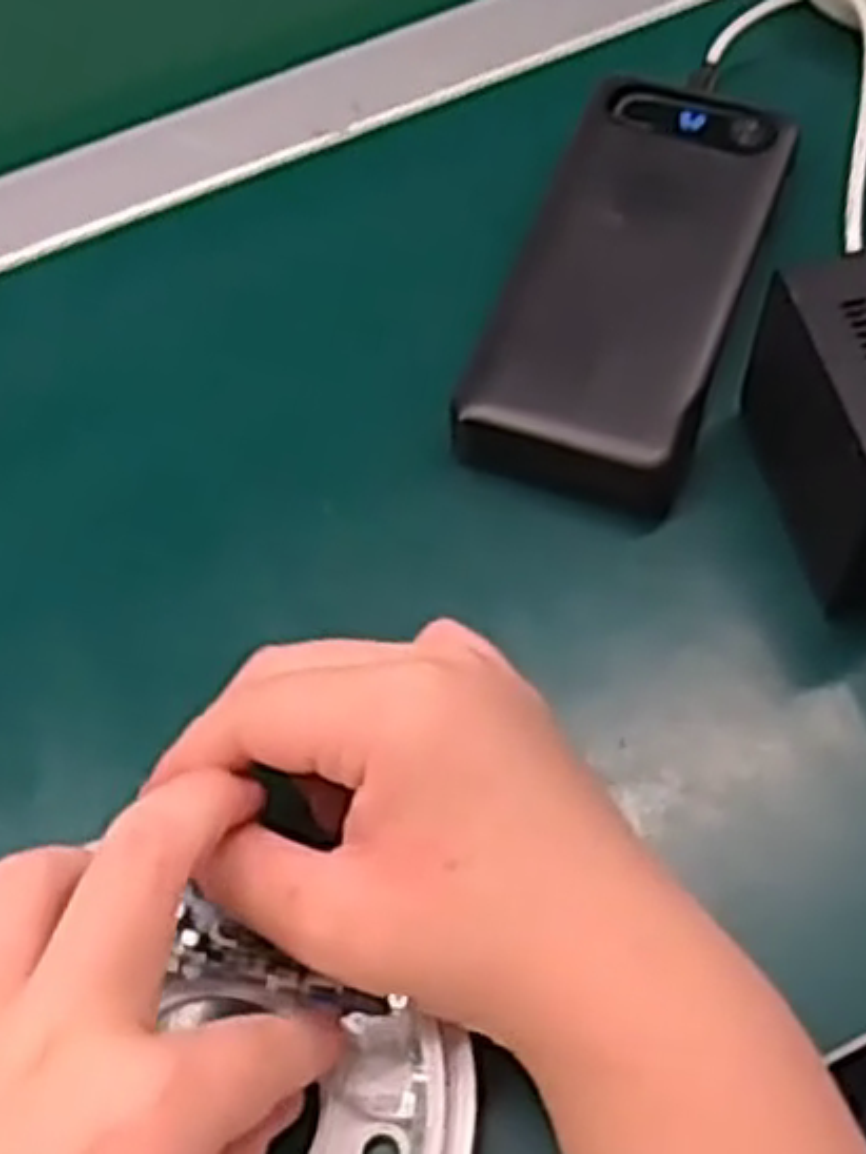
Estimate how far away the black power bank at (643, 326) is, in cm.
48.0
